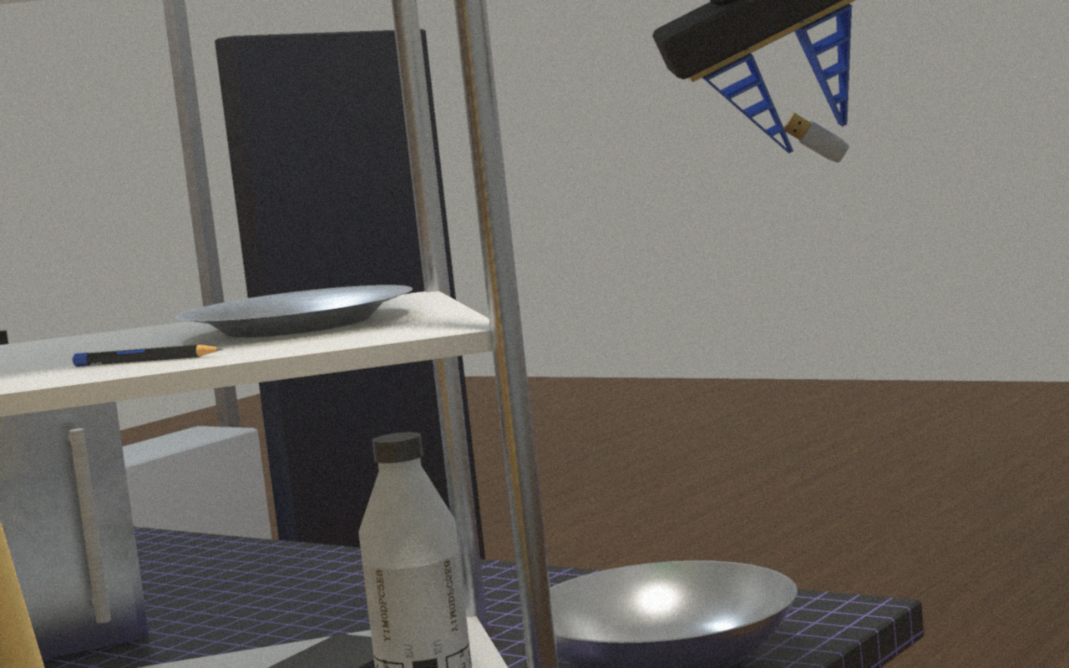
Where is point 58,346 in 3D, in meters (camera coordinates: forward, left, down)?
(1.163, 0.326, 0.009)

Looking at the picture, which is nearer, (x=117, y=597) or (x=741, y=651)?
(x=741, y=651)

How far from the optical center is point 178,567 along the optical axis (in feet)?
5.28

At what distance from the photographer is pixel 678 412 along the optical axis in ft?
18.36

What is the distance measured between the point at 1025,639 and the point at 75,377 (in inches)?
94.41

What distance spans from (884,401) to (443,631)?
178.30 inches

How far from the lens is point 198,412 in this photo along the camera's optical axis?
671.2 centimetres

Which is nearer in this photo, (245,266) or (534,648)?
(534,648)

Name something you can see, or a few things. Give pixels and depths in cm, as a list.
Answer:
- plug [817,138]: 98.3 cm
- bottle [412,564]: 102.7 cm

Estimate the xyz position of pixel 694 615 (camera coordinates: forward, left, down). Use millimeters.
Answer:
(1237, -117, 205)

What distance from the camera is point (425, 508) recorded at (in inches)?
40.73

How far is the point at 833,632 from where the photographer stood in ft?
3.97

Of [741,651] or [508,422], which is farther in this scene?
[741,651]

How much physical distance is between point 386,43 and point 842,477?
177.1cm

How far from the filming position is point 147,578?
62.18 inches

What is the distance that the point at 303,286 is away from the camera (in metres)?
3.24

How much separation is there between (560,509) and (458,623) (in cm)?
336.9

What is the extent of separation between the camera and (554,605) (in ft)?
4.00
